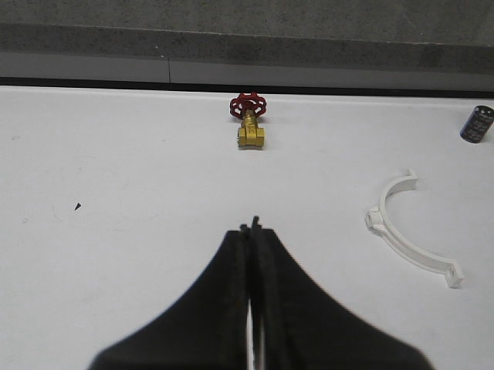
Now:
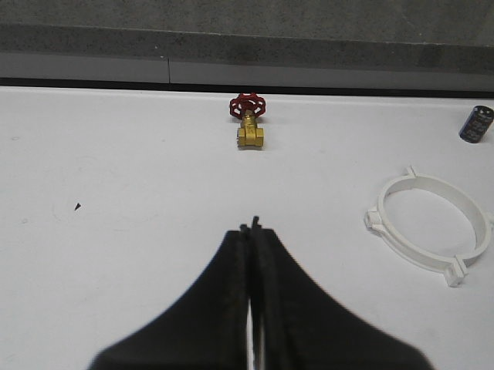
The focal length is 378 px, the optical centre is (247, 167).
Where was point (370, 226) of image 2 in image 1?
[371, 226]
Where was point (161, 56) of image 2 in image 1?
[162, 56]
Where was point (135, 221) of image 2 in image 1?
[135, 221]
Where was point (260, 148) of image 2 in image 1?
[260, 148]
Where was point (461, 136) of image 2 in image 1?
[462, 136]
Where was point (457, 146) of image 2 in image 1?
[458, 146]
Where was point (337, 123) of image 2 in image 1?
[338, 123]
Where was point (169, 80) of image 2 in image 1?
[169, 80]
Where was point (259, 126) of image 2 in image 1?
[260, 125]
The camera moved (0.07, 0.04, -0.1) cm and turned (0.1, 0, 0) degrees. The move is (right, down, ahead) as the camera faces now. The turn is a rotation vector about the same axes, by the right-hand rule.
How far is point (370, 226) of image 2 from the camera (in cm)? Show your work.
In image 1: (371, 226)
Lens distortion: small
Corrected for the turn = (371, 226) rotated by (-0.1, 0, 0) degrees = (371, 227)
Shift in x = 371 - 370 = 1 px, too small to triangulate
Depth by eye ≈ 41.9 cm
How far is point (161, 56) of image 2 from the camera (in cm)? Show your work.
In image 1: (162, 56)
Lens distortion: small
Corrected for the turn = (162, 56) rotated by (-0.1, 0, 0) degrees = (162, 57)
Shift in x = 162 - 161 = 1 px, too small to triangulate
Depth by eye ≈ 55.1 cm
